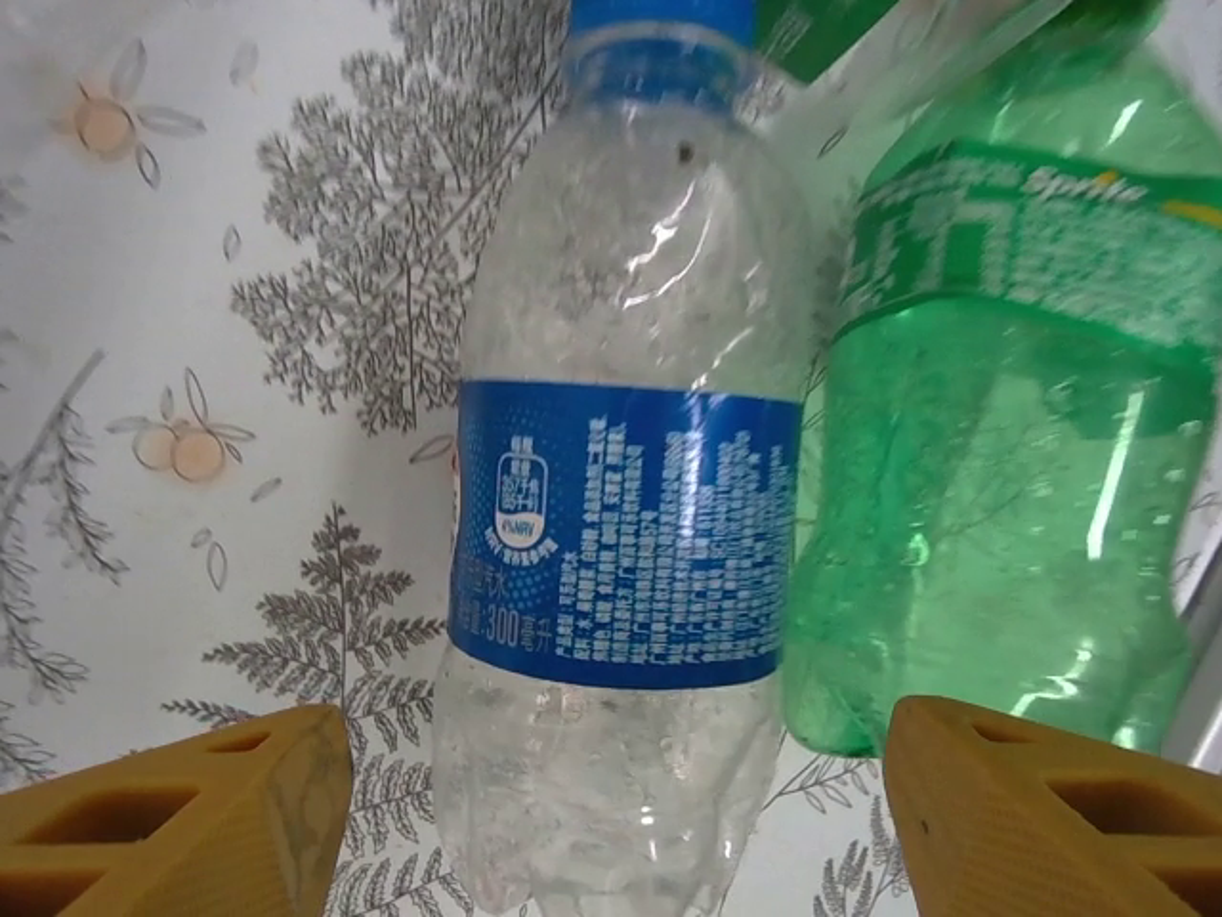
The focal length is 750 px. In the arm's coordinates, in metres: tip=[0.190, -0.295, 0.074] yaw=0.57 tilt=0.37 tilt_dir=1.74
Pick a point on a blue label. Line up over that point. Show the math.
Blue label: at (625, 514)
Spot straight below the gripper: (606, 702)
Gap right in the image ≈ 0.003 m
Gap up in the image ≈ 0.027 m
Image right, in the arm's axes = (cos(yaw), sin(yaw)) = (cos(0.57), sin(0.57)) = (0.842, 0.540)
Image up, in the arm's axes = (-sin(yaw), cos(yaw)) = (-0.540, 0.842)
Move = gap right · image right + gap up · image up = 0.003 · (0.842, 0.540) + 0.027 · (-0.540, 0.842) = (-0.012, 0.024) m
Target = tip + move = (0.190, -0.295) + (-0.012, 0.024) = (0.178, -0.271) m
Length of the move = √((-0.012)² + 0.024²) = 0.027 m
Lined up already (within 0.02 m)? 0.027 ≥ 0.02, so no
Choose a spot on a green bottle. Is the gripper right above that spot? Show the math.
Green bottle: at (1020, 390)
Spot straight below the gripper: (606, 702)
Gap right in the image ≈ 0.062 m
Gap up in the image ≈ 0.042 m
Image right, in the arm's axes = (cos(yaw), sin(yaw)) = (cos(0.57), sin(0.57)) = (0.842, 0.540)
Image up, in the arm's axes = (-sin(yaw), cos(yaw)) = (-0.540, 0.842)
Move = gap right · image right + gap up · image up = 0.062 · (0.842, 0.540) + 0.042 · (-0.540, 0.842) = (0.030, 0.069) m
Target = tip + move = (0.190, -0.295) + (0.030, 0.069) = (0.220, -0.226) m
Length of the move = √(0.030² + 0.069²) = 0.075 m
Lined up (within 0.02 m)? 0.075 ≥ 0.02, so no
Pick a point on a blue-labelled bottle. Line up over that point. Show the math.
Blue-labelled bottle: at (638, 335)
Spot straight below the gripper: (606, 702)
Gap right in the image ≈ 0.005 m
Gap up in the image ≈ 0.050 m
Image right, in the arm's axes = (cos(yaw), sin(yaw)) = (cos(0.57), sin(0.57)) = (0.842, 0.540)
Image up, in the arm's axes = (-sin(yaw), cos(yaw)) = (-0.540, 0.842)
Move = gap right · image right + gap up · image up = 0.005 · (0.842, 0.540) + 0.050 · (-0.540, 0.842) = (-0.023, 0.045) m
Target = tip + move = (0.190, -0.295) + (-0.023, 0.045) = (0.167, -0.250) m
Length of the move = √((-0.023)² + 0.045²) = 0.051 m
Lined up already (within 0.02 m)? 0.051 ≥ 0.02, so no
